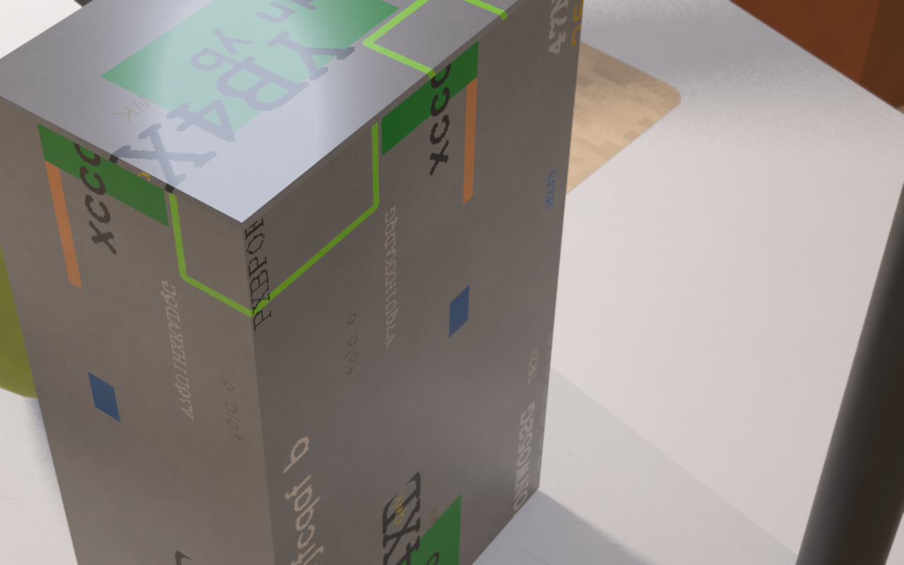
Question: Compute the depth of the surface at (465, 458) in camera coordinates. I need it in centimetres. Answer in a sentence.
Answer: Its depth is about 35.7 centimeters.

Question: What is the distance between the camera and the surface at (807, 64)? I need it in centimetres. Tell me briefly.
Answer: Looks like 102.4 centimeters.

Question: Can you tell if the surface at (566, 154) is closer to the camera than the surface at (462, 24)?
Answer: No

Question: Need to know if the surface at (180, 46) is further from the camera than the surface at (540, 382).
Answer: No

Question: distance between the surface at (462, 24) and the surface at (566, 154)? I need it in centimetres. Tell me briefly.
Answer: approx 6.0 centimeters

